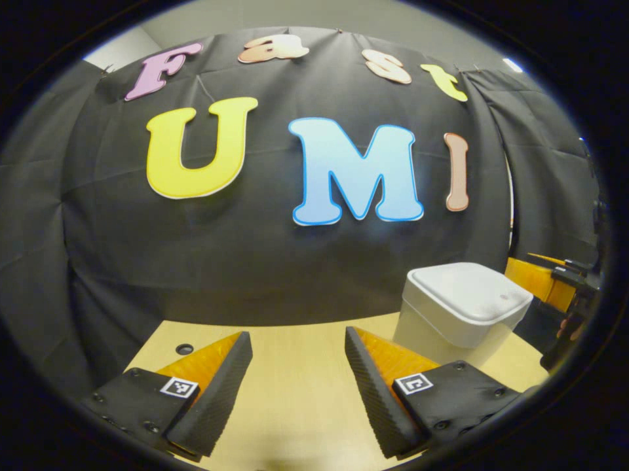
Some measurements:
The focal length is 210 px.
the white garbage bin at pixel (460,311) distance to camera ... 9 in
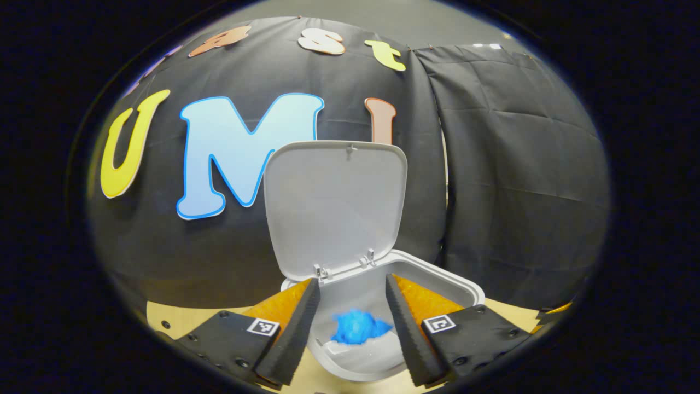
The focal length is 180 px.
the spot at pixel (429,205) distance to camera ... 26 in
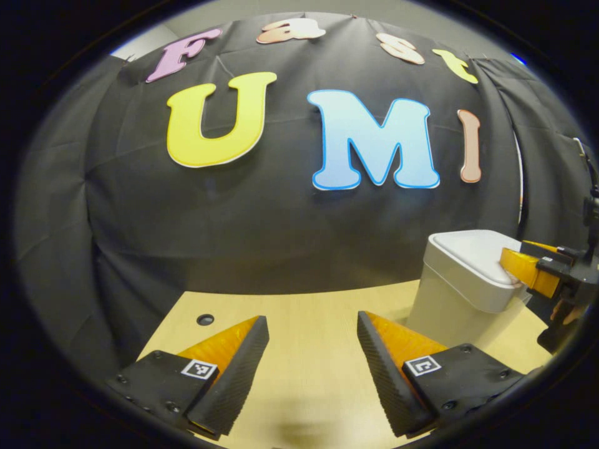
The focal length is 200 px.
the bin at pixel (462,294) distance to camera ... 8 in
